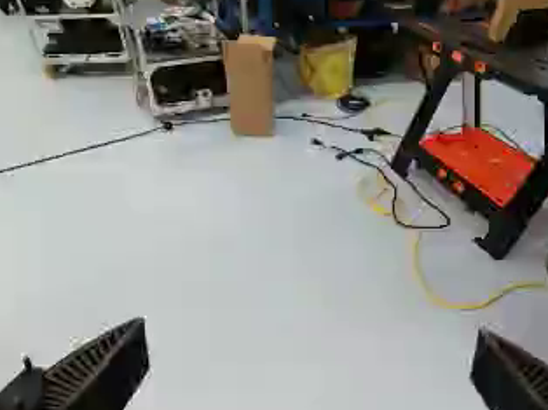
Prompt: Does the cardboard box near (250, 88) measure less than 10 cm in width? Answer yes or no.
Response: no

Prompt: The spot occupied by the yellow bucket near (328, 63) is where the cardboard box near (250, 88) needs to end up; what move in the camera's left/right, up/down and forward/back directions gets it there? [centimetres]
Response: right by 42.5 cm; up by 30.4 cm; forward by 41.3 cm

